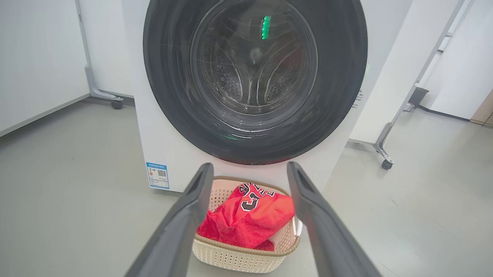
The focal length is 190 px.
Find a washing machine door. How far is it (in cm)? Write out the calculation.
Location: (169, 77)
Edge pixels: (149, 82), (361, 82)
Size in the image = 361 - 149 = 212 px
True size ≈ 49.1 cm
Depth = focal length * true size / size in the image = 190 * 49.1 / 212 = 44.0 cm
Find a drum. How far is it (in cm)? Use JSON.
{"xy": [230, 82], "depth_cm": 50.7}
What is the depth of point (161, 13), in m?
0.37
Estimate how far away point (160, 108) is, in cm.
51.4
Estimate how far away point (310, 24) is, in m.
0.39
